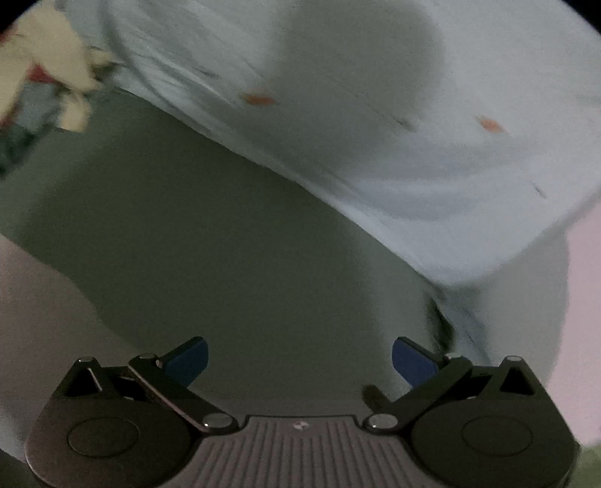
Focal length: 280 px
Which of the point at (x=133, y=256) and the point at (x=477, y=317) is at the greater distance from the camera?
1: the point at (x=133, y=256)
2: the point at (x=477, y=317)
2
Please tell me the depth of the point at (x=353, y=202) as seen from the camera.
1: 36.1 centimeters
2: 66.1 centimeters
2
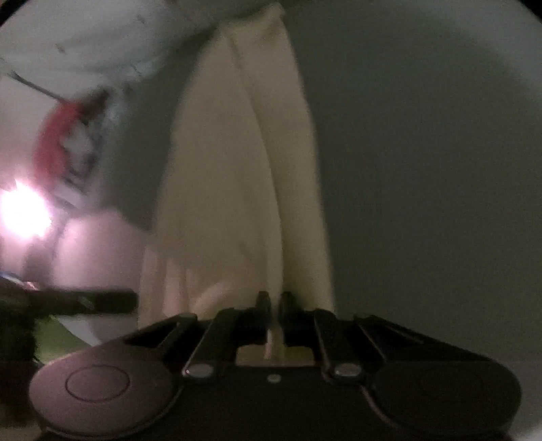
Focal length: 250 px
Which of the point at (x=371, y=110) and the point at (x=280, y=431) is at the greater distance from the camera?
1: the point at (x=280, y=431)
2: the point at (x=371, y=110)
2
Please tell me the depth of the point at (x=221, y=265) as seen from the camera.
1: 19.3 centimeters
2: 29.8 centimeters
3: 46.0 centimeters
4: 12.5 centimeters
1
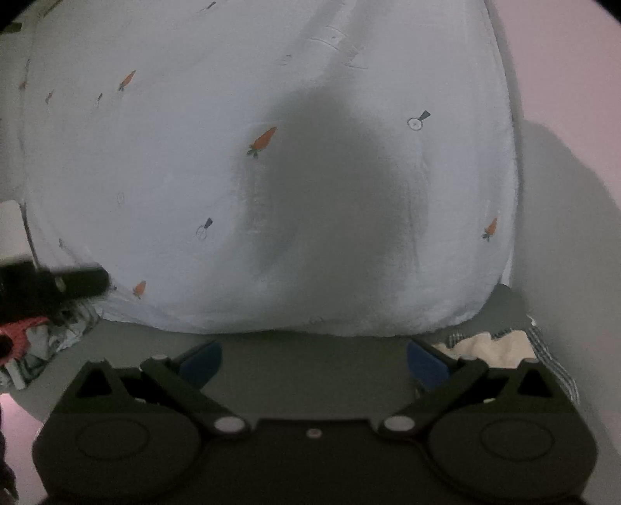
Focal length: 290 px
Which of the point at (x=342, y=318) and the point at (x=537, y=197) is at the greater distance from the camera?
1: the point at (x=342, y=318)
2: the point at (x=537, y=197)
1
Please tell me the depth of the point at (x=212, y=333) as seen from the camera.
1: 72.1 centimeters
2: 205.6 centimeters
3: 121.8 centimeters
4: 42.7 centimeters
1
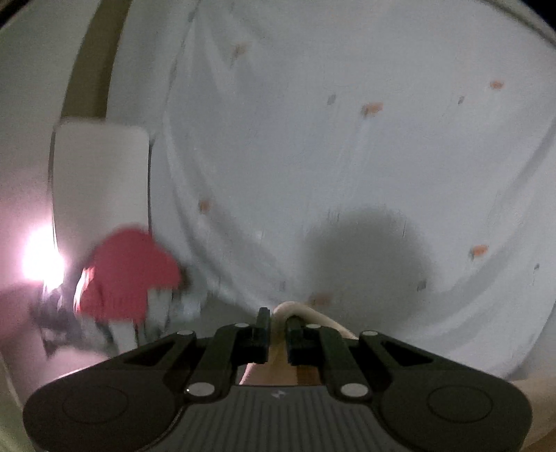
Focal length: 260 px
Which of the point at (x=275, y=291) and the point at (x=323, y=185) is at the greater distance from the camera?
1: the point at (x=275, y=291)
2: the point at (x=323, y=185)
1
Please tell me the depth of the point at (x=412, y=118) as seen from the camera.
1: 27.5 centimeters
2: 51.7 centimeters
2
